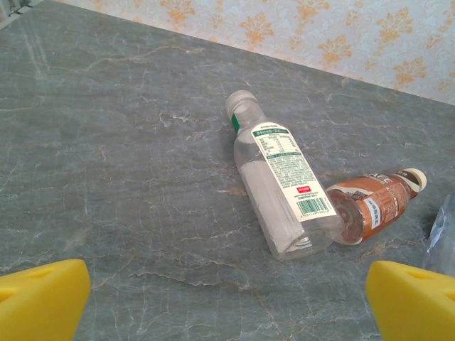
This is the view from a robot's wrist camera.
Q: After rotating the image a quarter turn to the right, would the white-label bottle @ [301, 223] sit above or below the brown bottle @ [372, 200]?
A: above
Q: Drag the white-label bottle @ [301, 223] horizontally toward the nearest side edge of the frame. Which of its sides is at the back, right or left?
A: left
